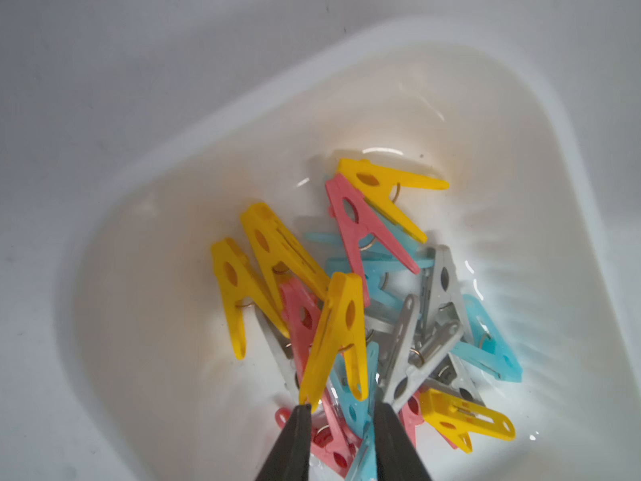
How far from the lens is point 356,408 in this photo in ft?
0.42

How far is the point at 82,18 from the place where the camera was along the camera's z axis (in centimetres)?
12.0

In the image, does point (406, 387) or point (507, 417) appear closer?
point (406, 387)

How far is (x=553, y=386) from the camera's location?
15.3 centimetres

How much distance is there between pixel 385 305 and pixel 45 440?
0.621 ft

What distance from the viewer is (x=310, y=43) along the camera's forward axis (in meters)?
0.13

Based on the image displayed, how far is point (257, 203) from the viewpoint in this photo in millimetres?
132

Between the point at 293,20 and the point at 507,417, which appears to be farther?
the point at 507,417

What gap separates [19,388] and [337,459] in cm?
16.6

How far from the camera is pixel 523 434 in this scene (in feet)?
0.55

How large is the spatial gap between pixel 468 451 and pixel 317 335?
12.5 centimetres

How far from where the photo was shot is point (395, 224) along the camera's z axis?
13.3 cm

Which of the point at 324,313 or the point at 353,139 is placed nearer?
the point at 324,313

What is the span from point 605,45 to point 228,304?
0.24 metres

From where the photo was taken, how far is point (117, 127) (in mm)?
126

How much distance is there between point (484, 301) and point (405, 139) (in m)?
0.10

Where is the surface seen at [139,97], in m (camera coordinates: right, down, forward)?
(-0.085, -0.063, 0.126)

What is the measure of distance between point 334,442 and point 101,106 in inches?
7.50

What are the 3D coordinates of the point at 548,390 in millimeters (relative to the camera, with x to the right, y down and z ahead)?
(131, 81, 156)

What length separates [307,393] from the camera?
0.11 meters

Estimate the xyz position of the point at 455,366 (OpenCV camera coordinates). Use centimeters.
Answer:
(7.3, 6.4, 14.6)
